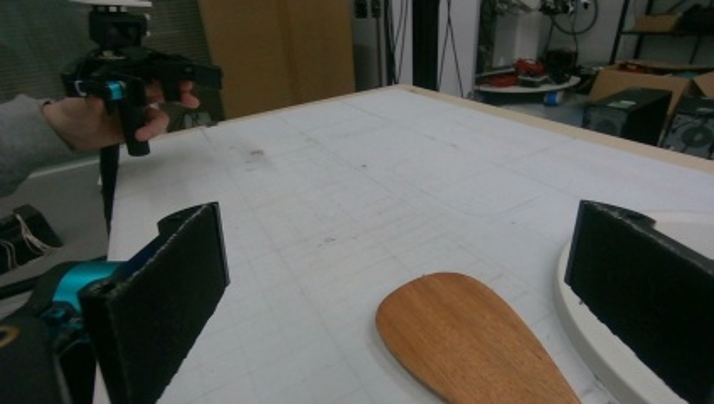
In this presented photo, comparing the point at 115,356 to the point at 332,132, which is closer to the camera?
the point at 115,356

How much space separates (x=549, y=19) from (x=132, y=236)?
132.90 inches

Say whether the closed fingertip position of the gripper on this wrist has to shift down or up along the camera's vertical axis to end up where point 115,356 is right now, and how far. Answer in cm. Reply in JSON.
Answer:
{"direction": "down", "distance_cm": 1.7}

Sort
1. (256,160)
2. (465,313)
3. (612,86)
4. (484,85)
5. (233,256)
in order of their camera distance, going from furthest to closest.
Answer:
1. (484,85)
2. (612,86)
3. (256,160)
4. (233,256)
5. (465,313)

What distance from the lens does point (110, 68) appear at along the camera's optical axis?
352 mm

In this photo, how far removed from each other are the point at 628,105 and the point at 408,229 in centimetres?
159.1

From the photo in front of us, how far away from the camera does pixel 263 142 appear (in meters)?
0.524

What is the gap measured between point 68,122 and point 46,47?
1.773m

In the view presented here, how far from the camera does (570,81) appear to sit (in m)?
2.704

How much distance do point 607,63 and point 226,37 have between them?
2.790m

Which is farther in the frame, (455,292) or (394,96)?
(394,96)

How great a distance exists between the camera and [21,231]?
1.461m

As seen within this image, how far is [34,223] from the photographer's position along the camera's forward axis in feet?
4.927

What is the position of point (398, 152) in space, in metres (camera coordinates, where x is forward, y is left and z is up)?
(0.447, -0.050, 0.060)

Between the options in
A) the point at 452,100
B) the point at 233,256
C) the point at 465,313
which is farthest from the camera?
the point at 452,100

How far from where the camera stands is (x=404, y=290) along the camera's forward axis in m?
0.220

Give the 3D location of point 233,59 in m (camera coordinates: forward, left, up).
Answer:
(1.761, 0.596, 0.684)

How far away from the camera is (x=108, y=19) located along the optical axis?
36.3 centimetres

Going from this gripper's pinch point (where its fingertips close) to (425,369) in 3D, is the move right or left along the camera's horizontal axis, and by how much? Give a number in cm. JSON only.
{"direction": "right", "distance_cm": 2.4}

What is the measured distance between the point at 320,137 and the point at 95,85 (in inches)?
10.66

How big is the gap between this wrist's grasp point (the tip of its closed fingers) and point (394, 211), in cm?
21.3

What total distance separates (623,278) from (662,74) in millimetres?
2711

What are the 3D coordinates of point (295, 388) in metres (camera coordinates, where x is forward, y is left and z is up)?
(0.182, 0.031, -0.093)

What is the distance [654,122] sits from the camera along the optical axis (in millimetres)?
1518

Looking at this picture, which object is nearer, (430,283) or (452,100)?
(430,283)

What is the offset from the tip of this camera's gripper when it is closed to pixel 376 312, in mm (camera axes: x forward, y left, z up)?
(95, -2, -56)

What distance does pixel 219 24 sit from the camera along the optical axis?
1.682 meters
